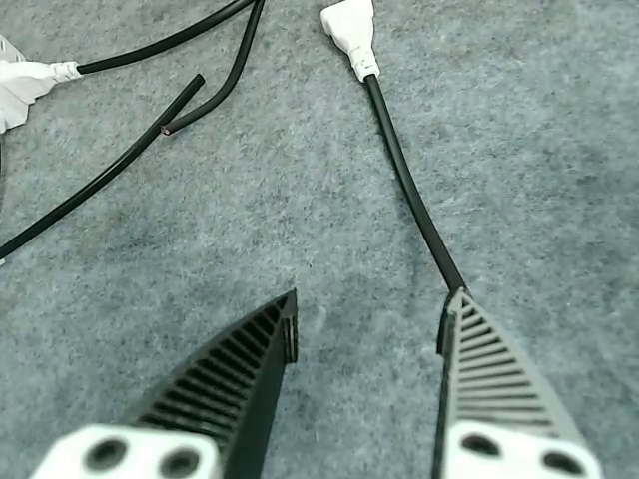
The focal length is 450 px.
What depth would a depth sensor at the camera report for point x=431, y=101?
190 mm
Give me the range from the camera to point x=66, y=174.
228 mm
Which of point x=76, y=300 and point x=578, y=315 is at the front, depth-wise?
point x=578, y=315
whats closer to the camera point x=94, y=74 or point x=306, y=371
point x=306, y=371
Give me the depth of point x=53, y=414.
184 mm
